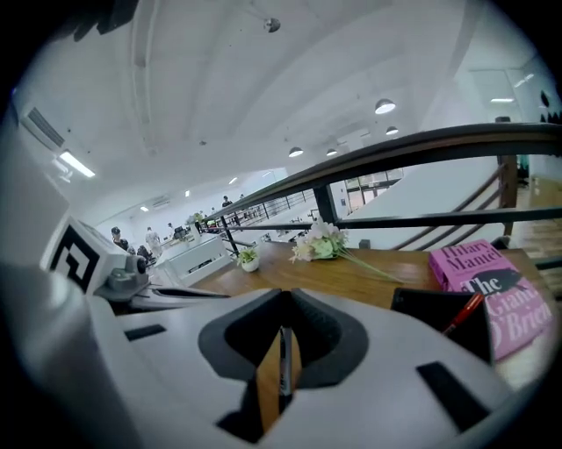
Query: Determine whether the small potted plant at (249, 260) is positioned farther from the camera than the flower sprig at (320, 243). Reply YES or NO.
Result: YES.
